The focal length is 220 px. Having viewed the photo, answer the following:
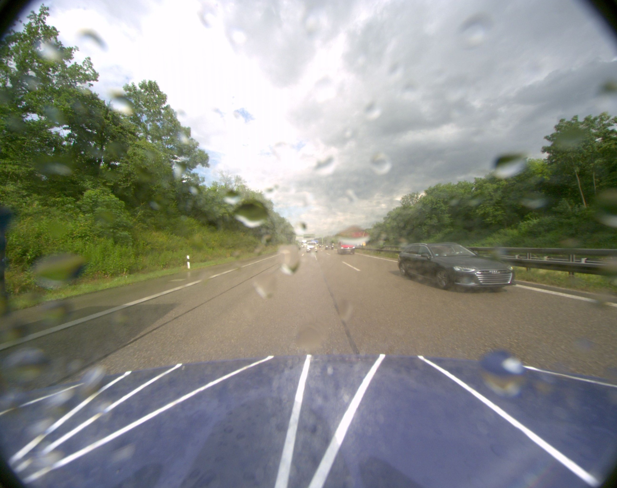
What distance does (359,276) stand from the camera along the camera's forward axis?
10.5 meters

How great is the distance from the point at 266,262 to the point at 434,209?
59183 mm

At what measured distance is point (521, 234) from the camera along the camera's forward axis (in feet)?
116

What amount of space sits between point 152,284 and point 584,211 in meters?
49.4

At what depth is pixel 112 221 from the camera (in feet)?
46.3

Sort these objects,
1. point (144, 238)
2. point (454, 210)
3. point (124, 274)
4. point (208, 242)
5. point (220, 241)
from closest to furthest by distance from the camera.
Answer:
point (124, 274) < point (144, 238) < point (208, 242) < point (220, 241) < point (454, 210)

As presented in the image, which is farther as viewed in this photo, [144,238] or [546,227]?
[546,227]

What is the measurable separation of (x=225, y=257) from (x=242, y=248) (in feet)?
31.5

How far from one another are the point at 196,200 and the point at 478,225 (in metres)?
66.6

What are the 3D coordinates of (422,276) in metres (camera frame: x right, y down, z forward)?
(4.11, 1.11, 7.89)

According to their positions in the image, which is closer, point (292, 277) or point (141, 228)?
point (292, 277)

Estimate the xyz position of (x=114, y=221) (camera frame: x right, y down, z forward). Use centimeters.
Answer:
(-1271, -159, 1412)

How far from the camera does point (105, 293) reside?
8.86m

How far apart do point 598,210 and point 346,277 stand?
3751 centimetres

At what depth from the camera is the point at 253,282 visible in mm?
9829

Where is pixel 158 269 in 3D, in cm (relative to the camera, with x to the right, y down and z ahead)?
(-1106, 166, 1583)

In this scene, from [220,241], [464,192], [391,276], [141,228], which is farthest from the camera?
[464,192]

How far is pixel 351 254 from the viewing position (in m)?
29.0

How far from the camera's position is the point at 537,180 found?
132ft

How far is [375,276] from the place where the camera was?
10.4 m

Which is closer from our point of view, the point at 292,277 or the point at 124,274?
the point at 292,277

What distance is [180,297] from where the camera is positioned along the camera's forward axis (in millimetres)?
7262

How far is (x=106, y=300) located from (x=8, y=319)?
22.3ft
